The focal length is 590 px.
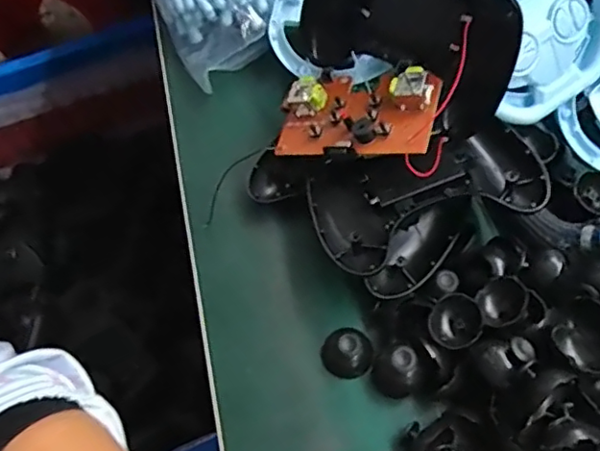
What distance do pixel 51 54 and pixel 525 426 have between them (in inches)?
35.15

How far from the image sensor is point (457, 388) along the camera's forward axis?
0.933 feet

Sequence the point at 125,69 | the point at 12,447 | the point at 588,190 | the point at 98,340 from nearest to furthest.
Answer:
the point at 12,447 → the point at 588,190 → the point at 98,340 → the point at 125,69

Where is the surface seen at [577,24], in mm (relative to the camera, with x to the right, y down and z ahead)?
(164, -118, 339)

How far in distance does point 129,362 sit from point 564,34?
64.7cm

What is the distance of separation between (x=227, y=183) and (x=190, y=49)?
11.5 cm

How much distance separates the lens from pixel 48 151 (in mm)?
1047

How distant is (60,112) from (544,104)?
0.856 m

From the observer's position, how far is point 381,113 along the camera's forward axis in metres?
0.323

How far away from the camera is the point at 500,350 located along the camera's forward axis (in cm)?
27.7

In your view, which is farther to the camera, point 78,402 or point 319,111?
point 319,111

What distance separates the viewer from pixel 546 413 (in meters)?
0.264

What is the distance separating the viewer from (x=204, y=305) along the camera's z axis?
338 millimetres

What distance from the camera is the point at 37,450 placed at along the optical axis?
245mm

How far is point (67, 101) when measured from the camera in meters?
0.999

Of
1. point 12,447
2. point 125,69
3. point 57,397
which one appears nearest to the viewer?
point 12,447

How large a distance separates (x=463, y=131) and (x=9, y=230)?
861mm

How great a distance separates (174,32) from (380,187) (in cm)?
20.1

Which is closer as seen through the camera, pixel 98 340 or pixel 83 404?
pixel 83 404

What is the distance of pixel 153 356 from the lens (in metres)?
0.780

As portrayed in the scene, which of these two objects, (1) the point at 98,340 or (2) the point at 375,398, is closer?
(2) the point at 375,398

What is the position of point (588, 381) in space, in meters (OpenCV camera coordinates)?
(0.131, 0.071, 0.262)

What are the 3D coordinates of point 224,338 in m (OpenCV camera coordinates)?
(-0.041, 0.062, 0.328)
